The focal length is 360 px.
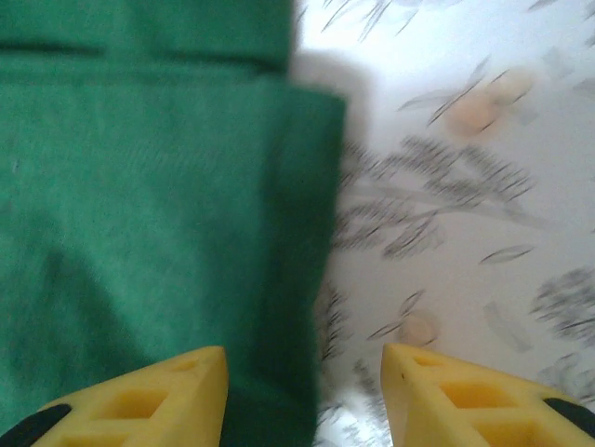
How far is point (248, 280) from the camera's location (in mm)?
115

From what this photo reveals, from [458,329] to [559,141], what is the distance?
0.179 feet

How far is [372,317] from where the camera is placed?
10.4 centimetres

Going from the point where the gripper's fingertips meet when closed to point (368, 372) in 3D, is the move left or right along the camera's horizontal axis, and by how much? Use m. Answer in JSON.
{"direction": "right", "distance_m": 0.019}

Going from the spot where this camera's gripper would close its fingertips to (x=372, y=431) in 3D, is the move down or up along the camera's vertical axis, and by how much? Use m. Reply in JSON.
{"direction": "down", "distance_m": 0.024}

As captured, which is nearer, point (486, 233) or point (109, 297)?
point (486, 233)

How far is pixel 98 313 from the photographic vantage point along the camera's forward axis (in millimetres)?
127

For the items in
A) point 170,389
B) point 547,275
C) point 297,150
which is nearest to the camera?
point 170,389

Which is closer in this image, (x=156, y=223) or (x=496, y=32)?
(x=496, y=32)

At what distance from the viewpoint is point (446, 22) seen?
0.329ft

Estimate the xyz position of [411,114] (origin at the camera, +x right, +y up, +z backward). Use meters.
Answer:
(0.032, 0.031, -0.103)

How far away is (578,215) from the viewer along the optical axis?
0.09 meters

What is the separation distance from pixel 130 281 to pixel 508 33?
13.6 cm

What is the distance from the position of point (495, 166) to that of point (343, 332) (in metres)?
0.06

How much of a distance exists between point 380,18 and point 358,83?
0.065 feet

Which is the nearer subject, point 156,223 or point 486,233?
point 486,233

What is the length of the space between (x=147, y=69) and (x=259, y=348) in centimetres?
10.0

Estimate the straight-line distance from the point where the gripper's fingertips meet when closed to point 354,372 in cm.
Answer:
2.1

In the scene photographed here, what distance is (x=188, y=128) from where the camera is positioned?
0.387 ft

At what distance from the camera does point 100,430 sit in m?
0.06

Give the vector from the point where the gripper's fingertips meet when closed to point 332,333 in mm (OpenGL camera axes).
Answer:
(8, 3, -15)

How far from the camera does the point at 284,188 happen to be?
112 mm

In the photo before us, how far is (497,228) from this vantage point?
9.5cm

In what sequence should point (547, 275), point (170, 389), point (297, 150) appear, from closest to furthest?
1. point (170, 389)
2. point (547, 275)
3. point (297, 150)

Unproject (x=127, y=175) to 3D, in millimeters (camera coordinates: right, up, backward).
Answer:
(-58, 16, -122)

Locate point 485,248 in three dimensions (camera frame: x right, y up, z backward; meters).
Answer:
(0.049, -0.007, -0.095)

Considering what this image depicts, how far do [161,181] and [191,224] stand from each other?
0.02m
